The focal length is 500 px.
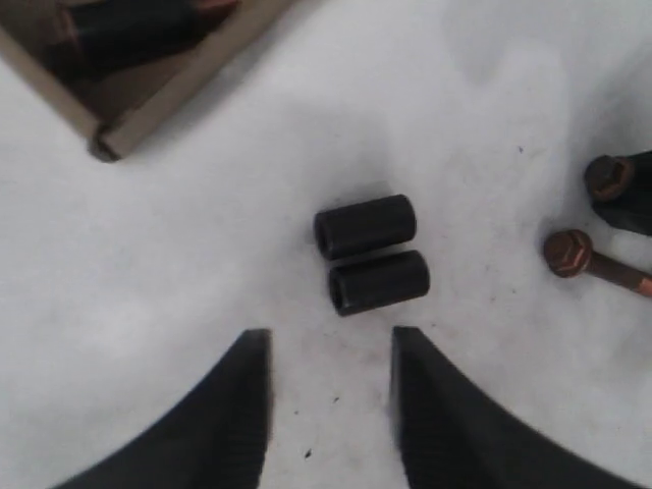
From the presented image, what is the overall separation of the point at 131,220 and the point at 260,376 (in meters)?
0.096

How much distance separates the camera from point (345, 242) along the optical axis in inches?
7.07

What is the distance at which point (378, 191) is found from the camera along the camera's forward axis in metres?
0.200

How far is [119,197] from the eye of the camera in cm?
17.1

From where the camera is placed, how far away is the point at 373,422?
20.1cm

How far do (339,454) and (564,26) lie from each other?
0.675 feet

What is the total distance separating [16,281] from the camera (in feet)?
0.534

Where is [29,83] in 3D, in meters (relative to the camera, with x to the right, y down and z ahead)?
(-0.094, -0.044, 0.160)

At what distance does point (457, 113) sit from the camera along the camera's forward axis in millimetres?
210

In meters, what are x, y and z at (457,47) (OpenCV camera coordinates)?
(0.054, -0.072, 0.209)

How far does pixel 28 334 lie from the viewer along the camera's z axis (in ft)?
0.538

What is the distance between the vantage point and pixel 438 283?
20.8 cm

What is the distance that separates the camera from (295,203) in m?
0.190

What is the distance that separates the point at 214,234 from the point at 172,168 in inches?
1.07

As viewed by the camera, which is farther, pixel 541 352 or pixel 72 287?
pixel 541 352

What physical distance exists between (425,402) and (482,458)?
0.070 feet

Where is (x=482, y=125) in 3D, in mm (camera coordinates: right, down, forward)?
(66, -41, 214)

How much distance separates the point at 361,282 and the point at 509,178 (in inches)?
3.36

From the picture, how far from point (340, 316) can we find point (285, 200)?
0.048 metres
